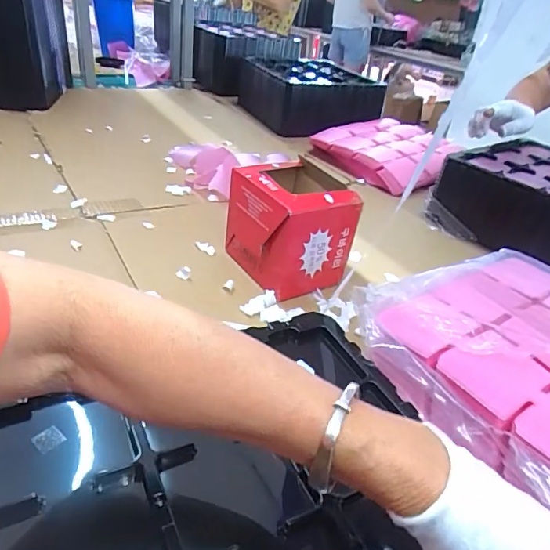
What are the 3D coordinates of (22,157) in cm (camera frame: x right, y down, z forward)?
(-53.8, -25.0, 95.4)

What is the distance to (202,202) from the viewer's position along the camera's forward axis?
0.86 m

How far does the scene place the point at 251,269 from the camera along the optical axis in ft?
2.17

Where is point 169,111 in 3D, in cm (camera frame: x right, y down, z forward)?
(-31.8, -49.2, 134.9)

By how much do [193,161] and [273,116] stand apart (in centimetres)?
57.2

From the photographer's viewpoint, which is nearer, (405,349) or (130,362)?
(130,362)

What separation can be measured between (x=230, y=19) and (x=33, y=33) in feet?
2.84

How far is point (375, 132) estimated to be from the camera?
1.21m

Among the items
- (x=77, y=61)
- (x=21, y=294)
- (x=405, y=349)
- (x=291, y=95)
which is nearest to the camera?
(x=21, y=294)

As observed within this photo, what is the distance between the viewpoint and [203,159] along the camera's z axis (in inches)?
38.35

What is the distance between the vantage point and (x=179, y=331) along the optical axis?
23.6 cm

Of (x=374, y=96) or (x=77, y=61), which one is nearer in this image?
(x=374, y=96)

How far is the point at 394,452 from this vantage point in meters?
0.23

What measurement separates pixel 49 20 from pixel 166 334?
4.610ft

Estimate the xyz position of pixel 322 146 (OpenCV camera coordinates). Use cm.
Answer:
(12.2, -33.1, 115.1)

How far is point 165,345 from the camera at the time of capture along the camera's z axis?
0.762ft

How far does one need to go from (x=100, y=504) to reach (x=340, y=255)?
423mm

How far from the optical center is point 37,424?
0.36 metres

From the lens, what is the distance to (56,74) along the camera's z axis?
1472 millimetres

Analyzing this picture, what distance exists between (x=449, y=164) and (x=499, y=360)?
21.29 inches

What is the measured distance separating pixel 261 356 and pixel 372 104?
130.7 cm

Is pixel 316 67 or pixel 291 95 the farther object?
pixel 316 67

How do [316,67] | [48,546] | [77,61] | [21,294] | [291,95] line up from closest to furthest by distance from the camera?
[21,294] < [48,546] < [291,95] < [316,67] < [77,61]
